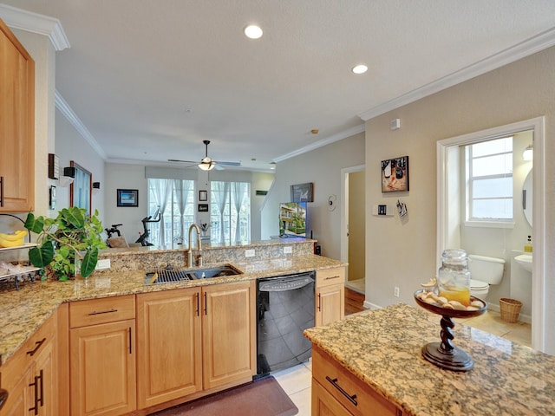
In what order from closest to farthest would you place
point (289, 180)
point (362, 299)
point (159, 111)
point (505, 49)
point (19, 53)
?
point (19, 53), point (505, 49), point (159, 111), point (362, 299), point (289, 180)

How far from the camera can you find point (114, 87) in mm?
2732

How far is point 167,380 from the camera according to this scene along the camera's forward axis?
70.4 inches

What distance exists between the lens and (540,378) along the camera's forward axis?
84 centimetres

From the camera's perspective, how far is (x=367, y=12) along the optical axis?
66.7 inches

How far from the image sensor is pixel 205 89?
2814 mm

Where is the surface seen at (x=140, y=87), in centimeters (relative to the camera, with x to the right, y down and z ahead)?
(-148, -129, 275)

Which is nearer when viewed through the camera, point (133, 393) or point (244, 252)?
point (133, 393)

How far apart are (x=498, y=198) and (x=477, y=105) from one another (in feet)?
5.48

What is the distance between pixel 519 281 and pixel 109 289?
4.40m

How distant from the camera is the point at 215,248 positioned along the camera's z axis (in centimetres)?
251

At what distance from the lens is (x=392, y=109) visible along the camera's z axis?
10.5 feet

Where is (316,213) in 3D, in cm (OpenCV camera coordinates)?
(80, 12, 533)

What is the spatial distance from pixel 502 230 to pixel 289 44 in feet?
11.6

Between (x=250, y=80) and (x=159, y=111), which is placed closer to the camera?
(x=250, y=80)

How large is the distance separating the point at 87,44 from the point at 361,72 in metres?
2.36

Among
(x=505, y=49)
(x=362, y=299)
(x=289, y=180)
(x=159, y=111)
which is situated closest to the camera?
(x=505, y=49)

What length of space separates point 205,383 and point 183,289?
2.42 feet

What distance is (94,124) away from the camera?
3.95 meters

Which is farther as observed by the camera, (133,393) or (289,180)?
(289,180)

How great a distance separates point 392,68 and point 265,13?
52.9 inches

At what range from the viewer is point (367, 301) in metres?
3.62

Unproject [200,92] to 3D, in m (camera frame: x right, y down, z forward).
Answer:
(-0.86, -1.30, 2.87)
